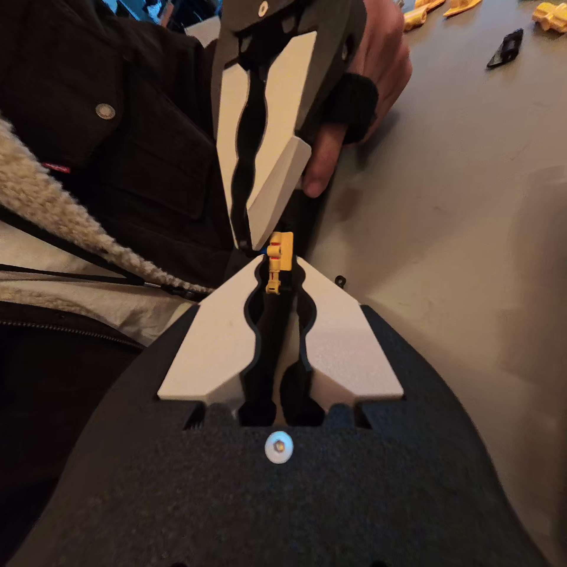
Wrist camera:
Give me the depth of pixel column 407, row 232. (Unit: cm)

Measured from the camera, pixel column 407, row 232 is 16.0 centimetres away.

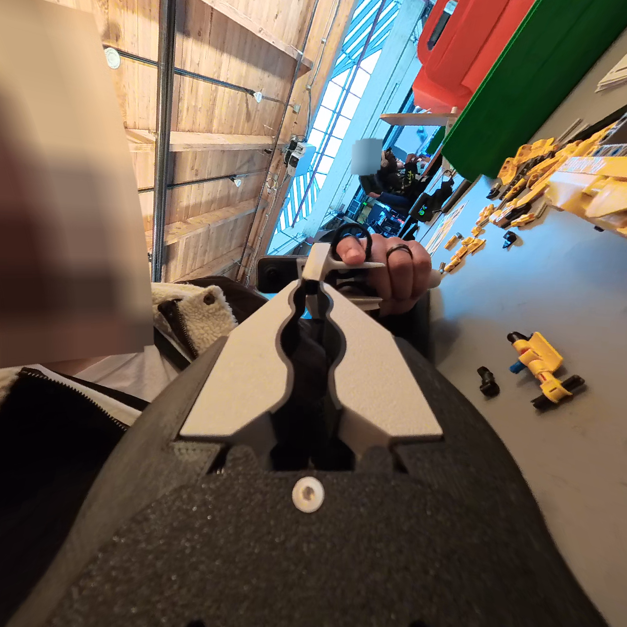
Give me the depth of pixel column 409, row 424. (Unit: cm)

Measured from the camera, pixel column 409, row 424 is 6.6 centimetres away.

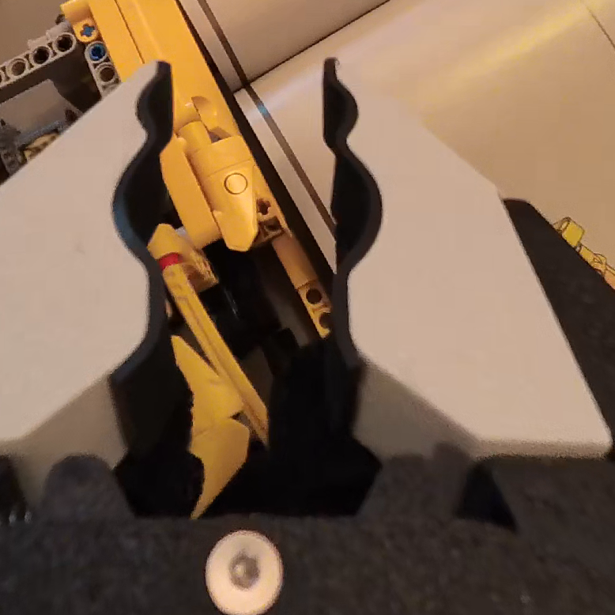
Give me the depth of pixel column 376, row 212. (Unit: cm)

Measured from the camera, pixel column 376, row 212 is 9.2 centimetres away.

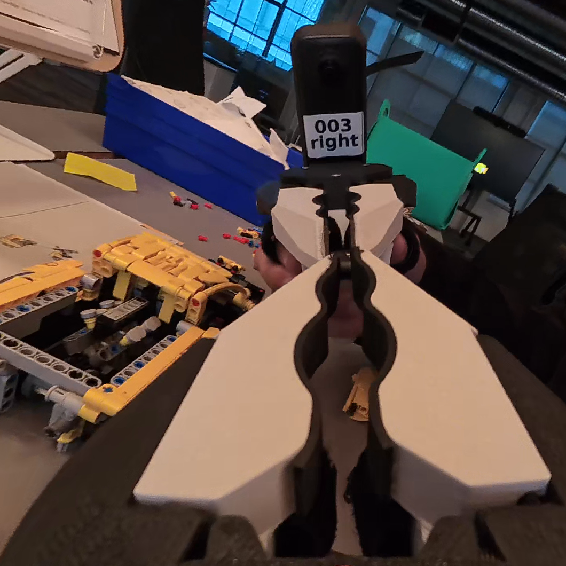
Give me the depth of pixel column 495, row 295. (Unit: cm)

Measured from the camera, pixel column 495, row 295 is 38.3 centimetres away.

